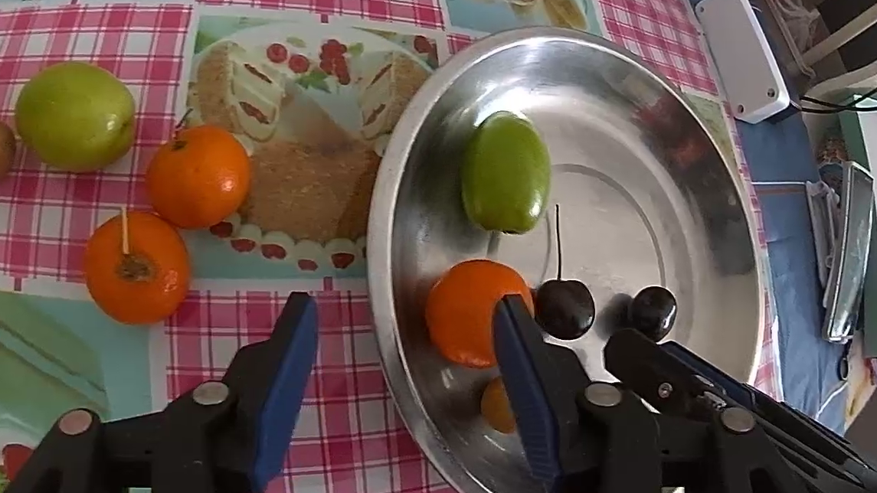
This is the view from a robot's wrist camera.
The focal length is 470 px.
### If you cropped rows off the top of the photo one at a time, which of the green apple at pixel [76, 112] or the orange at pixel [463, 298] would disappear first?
the green apple

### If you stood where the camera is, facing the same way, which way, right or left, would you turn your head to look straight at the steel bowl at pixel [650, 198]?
right

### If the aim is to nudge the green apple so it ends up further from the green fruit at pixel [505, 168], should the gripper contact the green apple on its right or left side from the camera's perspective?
right

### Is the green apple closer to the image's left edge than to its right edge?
yes

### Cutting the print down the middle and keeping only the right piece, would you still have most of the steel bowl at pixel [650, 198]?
yes

